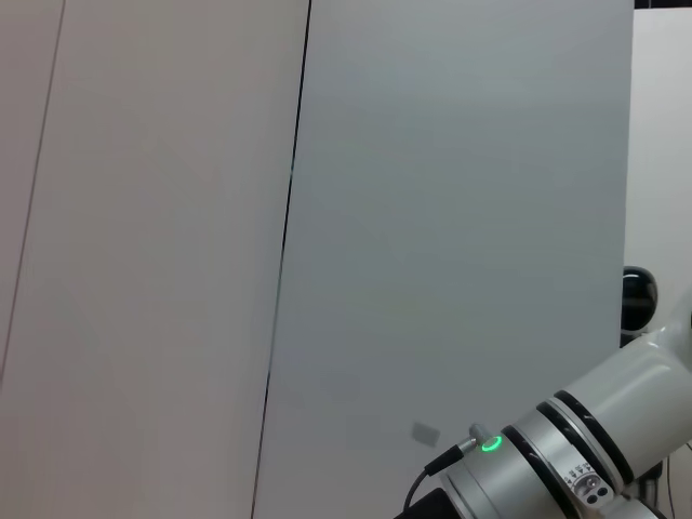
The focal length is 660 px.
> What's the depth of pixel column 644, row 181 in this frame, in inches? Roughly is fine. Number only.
109
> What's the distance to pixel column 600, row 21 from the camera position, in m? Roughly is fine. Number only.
0.79
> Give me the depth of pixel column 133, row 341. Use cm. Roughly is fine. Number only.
57
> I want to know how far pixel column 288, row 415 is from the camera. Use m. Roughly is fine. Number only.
0.80
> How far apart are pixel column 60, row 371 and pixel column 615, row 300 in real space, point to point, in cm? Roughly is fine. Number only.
57
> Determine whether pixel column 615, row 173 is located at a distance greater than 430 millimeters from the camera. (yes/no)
yes
